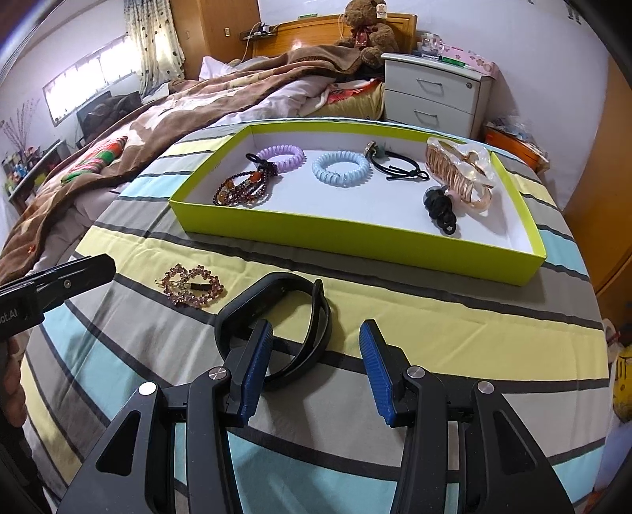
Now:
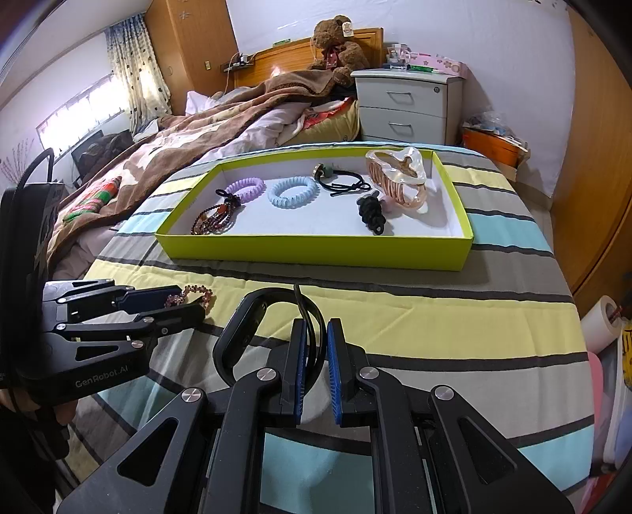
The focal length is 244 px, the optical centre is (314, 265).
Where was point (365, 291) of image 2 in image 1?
[439, 299]
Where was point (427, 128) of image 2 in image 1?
[453, 121]
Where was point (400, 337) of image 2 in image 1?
[474, 356]
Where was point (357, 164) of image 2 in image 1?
[411, 149]
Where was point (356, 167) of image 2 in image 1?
[409, 152]
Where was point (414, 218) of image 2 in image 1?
[477, 221]
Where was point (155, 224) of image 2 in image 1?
[166, 188]
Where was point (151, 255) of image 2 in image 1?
[160, 225]
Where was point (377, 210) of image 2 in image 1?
[449, 206]
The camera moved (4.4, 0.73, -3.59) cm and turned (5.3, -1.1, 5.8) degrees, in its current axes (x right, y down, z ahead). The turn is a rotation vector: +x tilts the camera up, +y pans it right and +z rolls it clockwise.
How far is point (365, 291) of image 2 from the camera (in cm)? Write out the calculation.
In image 1: (439, 299)
Lens distortion: too large to triangulate
Estimated depth ≈ 16.3 cm
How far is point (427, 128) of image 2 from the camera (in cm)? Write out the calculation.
In image 1: (453, 121)
Lens distortion: too large to triangulate
Estimated depth ≈ 75.7 cm
